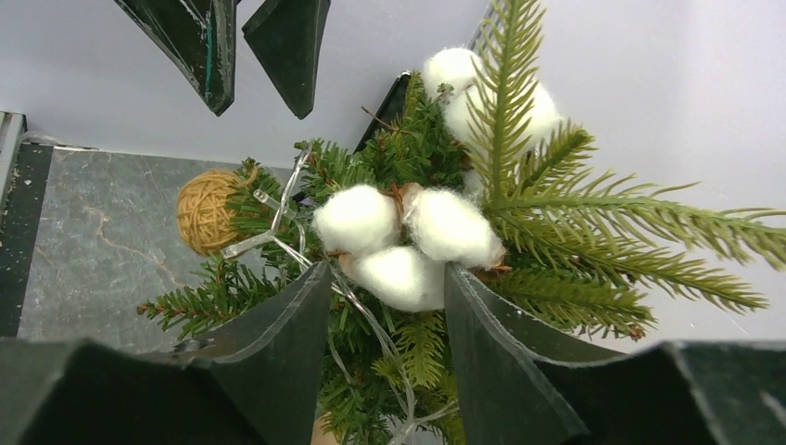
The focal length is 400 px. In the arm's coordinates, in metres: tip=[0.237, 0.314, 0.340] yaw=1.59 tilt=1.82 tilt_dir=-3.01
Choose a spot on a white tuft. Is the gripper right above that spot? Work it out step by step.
White tuft: pixel (451, 231)
Going straight down, the gripper lands at: (387, 269)
Offset right in the image ≈ 0.010 m
Offset up in the image ≈ -0.007 m (as if seen from straight overhead; perspective puts the point's pixel above the landing spot)
Image right, in the arm's axes = (cos(yaw), sin(yaw)) = (cos(1.59), sin(1.59)) = (-0.019, 1.000)
Image up, in the arm's axes = (-sin(yaw), cos(yaw)) = (-1.000, -0.019)
Move = offset right × image right + offset up × image up = 0.010 × (-0.019, 1.000) + (-0.007) × (-1.000, -0.019) = (0.007, 0.010) m
Target = tip + move = (0.237, 0.314) + (0.007, 0.010) = (0.244, 0.324) m
Distance to move = √(0.007² + 0.010²) = 0.012 m
Lined up (within 0.02 m)? 0.012 < 0.02, so yes
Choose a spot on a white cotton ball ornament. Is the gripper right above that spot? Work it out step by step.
White cotton ball ornament: pixel (356, 222)
Going straight down, the gripper lands at: (387, 269)
Offset right in the image ≈ -0.018 m
Offset up in the image ≈ 0.003 m
Image right, in the arm's axes = (cos(yaw), sin(yaw)) = (cos(1.59), sin(1.59)) = (-0.019, 1.000)
Image up, in the arm's axes = (-sin(yaw), cos(yaw)) = (-1.000, -0.019)
Move = offset right × image right + offset up × image up = -0.018 × (-0.019, 1.000) + 0.003 × (-1.000, -0.019) = (-0.003, -0.018) m
Target = tip + move = (0.237, 0.314) + (-0.003, -0.018) = (0.234, 0.296) m
Distance to move = √((-0.003)² + (-0.018)²) = 0.018 m
Lined up (within 0.02 m)? 0.018 < 0.02, so yes
